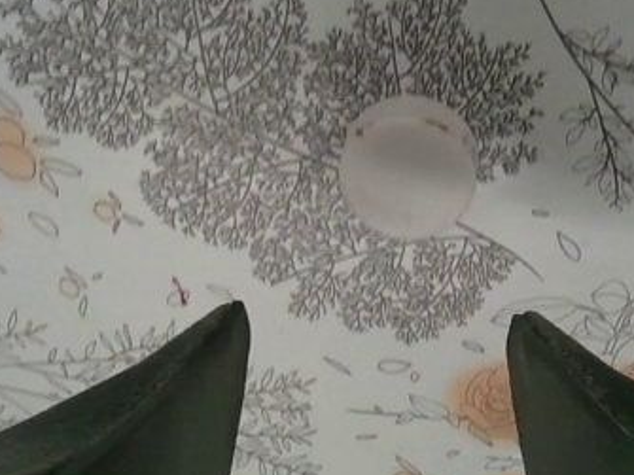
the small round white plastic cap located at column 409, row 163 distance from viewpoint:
16.6 centimeters
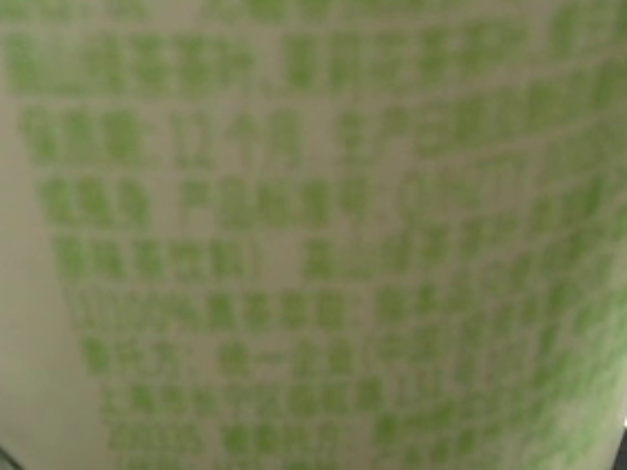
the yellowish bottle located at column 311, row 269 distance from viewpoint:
5.2 centimeters
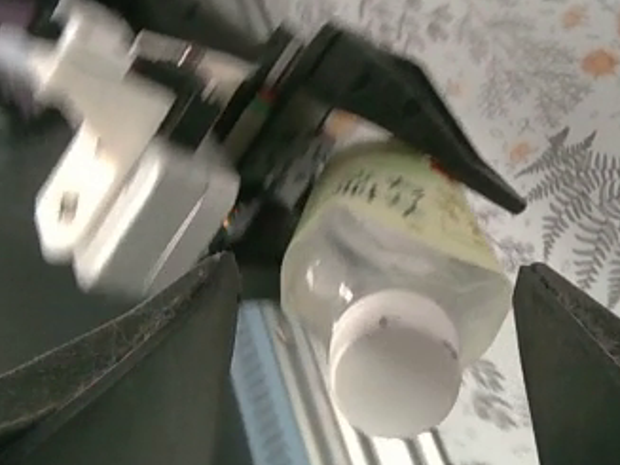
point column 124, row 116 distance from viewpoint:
17.6 centimeters
